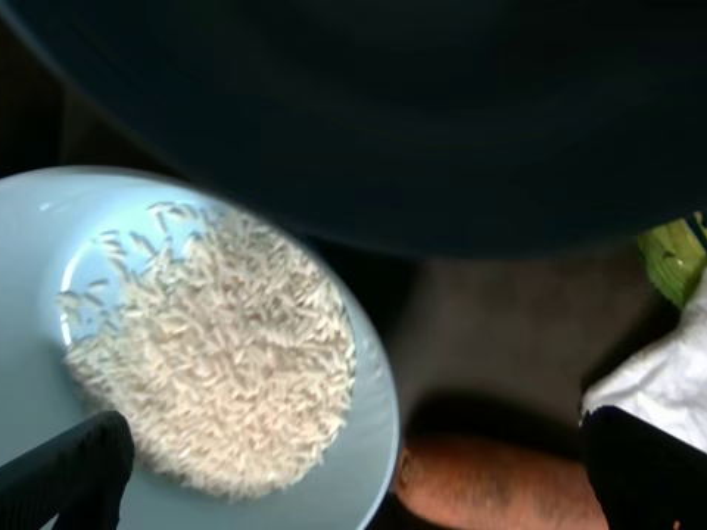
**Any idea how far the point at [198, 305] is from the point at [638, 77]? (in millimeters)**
128 millimeters

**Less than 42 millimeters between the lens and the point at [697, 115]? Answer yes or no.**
No

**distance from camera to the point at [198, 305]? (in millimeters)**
136 millimeters

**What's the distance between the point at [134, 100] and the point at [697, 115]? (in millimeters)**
115 millimeters

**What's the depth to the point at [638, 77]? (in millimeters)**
114 millimeters

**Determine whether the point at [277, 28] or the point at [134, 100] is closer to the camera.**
The point at [134, 100]

